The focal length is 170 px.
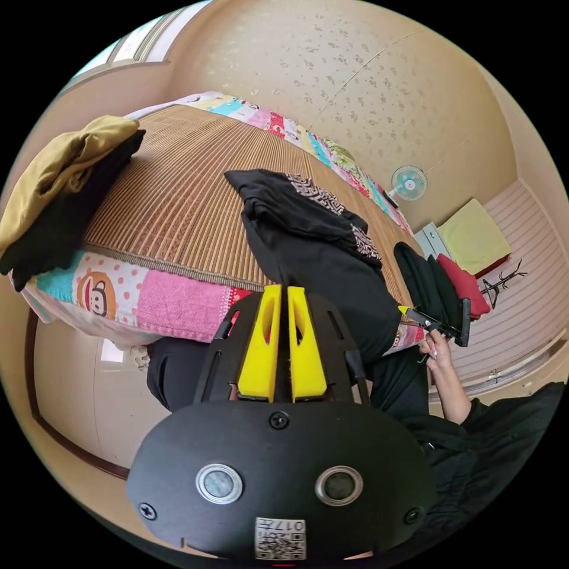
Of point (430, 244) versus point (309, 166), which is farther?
point (430, 244)

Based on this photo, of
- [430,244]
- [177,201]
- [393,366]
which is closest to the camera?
[177,201]

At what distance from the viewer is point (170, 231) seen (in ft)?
0.77

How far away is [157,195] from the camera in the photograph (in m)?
0.24

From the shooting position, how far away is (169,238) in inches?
9.07

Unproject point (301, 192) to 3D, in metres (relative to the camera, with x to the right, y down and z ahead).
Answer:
(0.044, -0.311, 0.478)

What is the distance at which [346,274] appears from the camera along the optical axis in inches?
16.56

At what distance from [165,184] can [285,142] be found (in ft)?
2.61

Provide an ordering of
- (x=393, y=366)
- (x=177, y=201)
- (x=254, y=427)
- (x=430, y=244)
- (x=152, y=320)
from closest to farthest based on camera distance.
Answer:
1. (x=254, y=427)
2. (x=152, y=320)
3. (x=177, y=201)
4. (x=393, y=366)
5. (x=430, y=244)

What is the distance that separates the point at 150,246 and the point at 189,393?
9.23 inches

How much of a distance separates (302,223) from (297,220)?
0.01 m

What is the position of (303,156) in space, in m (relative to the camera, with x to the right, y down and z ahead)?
(0.084, -0.715, 0.723)

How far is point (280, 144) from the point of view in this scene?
65.5 cm

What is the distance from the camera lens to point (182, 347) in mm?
221

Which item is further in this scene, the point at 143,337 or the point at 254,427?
the point at 143,337

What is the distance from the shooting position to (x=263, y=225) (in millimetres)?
329

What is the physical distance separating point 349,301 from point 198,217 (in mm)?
374

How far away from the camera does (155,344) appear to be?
225 millimetres

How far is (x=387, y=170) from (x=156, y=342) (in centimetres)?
248.2

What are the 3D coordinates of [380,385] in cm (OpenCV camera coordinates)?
(39.1, 39.7, 57.6)

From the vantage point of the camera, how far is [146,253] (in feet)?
0.66

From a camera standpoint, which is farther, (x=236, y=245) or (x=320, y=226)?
(x=320, y=226)

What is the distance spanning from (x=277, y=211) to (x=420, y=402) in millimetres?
784
